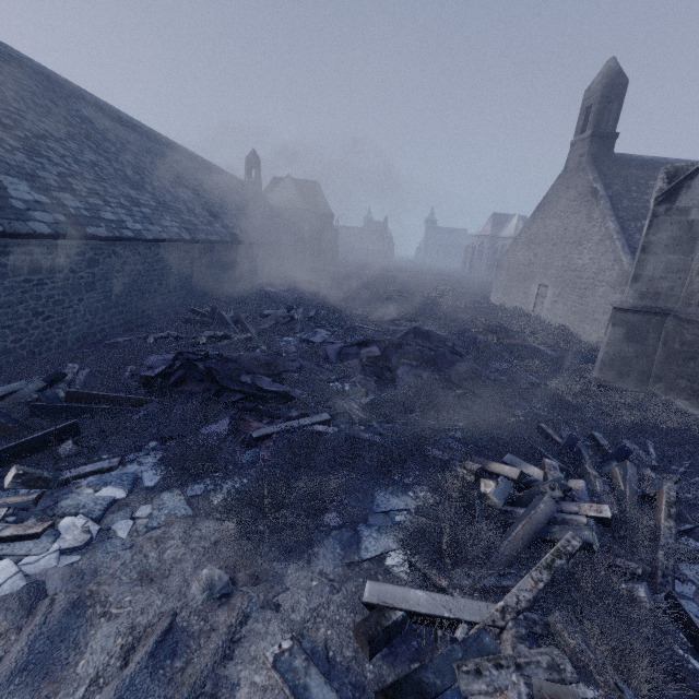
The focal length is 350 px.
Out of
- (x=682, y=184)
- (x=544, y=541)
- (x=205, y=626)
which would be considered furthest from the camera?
(x=682, y=184)

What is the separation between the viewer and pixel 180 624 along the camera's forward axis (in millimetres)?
2891

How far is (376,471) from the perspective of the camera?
4.95 metres

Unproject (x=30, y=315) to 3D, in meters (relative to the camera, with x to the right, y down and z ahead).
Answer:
(-7.07, -0.76, 7.74)

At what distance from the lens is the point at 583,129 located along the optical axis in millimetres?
18516

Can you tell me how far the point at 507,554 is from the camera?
11.7 feet

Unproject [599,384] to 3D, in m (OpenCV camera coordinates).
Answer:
(6.64, 0.95, 9.30)

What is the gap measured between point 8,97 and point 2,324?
814 cm

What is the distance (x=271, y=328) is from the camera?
38.6 ft

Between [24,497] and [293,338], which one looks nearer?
[24,497]

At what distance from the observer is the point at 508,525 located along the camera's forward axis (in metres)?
4.13

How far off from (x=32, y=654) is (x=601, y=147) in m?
24.7

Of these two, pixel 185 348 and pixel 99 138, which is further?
pixel 99 138

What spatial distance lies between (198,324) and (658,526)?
433 inches

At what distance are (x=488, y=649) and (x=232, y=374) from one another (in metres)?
5.50

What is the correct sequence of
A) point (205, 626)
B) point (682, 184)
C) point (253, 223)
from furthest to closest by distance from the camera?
1. point (253, 223)
2. point (682, 184)
3. point (205, 626)

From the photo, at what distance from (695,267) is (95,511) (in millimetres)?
12061

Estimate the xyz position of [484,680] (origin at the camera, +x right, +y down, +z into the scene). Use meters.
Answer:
(0.99, 2.43, 2.56)

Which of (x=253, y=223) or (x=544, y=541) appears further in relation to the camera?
(x=253, y=223)

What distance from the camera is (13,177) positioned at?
26.6ft

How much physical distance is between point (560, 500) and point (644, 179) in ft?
67.2

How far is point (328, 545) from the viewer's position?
12.4ft

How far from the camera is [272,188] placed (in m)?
52.8
